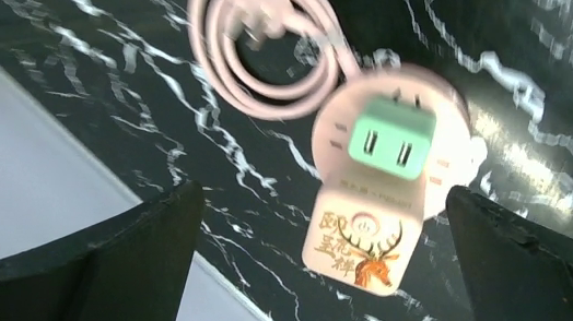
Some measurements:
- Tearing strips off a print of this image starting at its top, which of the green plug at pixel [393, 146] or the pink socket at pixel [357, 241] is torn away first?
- the green plug
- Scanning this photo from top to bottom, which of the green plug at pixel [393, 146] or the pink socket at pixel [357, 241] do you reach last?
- the pink socket
